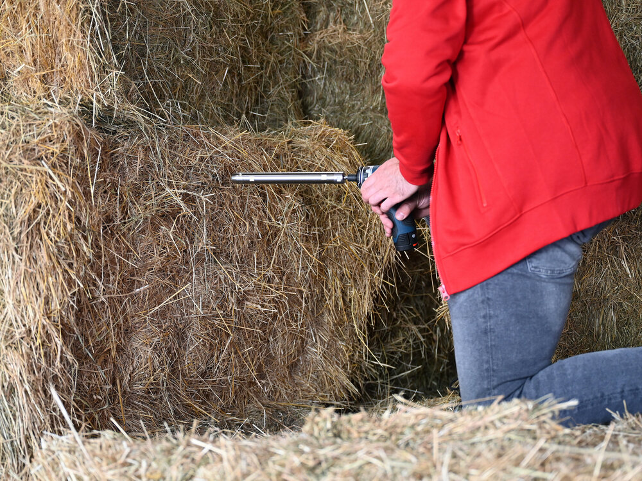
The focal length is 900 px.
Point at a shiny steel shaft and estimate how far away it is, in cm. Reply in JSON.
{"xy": [291, 177], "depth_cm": 297.3}
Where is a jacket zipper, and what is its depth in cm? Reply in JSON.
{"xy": [432, 229], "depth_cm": 245.3}
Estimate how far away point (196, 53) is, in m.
3.310
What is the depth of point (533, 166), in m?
2.298
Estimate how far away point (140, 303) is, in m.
2.841
